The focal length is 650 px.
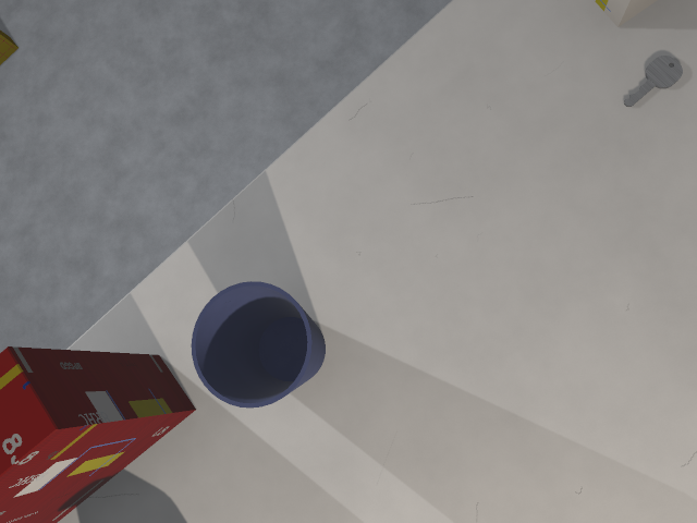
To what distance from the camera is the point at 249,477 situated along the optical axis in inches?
20.79

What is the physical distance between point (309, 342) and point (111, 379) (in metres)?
0.144

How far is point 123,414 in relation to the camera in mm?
430

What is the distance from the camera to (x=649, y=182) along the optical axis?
1.690 feet

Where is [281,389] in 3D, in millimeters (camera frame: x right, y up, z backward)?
(-50, -95, -484)

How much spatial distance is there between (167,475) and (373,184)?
0.297 metres

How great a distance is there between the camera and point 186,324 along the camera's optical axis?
55.8cm

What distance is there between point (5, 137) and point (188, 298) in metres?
1.257

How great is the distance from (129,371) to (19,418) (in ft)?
0.414

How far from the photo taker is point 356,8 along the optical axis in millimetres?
1461

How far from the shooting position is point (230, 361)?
0.485 metres

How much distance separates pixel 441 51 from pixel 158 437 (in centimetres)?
40.2

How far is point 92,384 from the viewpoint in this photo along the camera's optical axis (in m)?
0.421

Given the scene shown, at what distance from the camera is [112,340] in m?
0.567

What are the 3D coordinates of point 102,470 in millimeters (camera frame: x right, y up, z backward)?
(-190, -162, -501)

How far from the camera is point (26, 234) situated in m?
1.506

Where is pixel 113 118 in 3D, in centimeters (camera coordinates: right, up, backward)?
(-55.1, 33.6, -151.8)

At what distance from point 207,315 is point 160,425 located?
11.8 centimetres
